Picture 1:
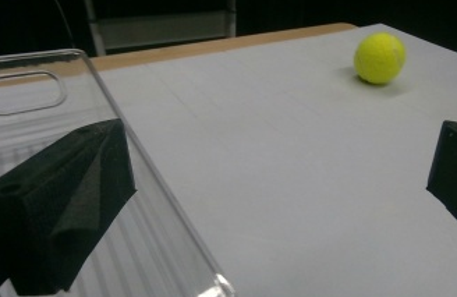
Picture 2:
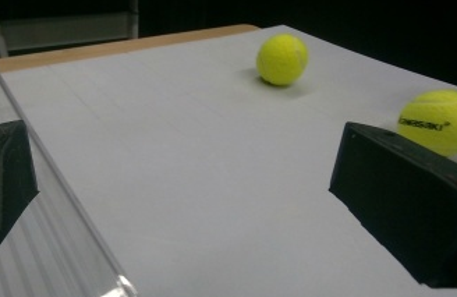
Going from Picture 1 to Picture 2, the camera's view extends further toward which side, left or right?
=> right
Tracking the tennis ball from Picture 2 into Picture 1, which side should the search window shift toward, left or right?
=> right
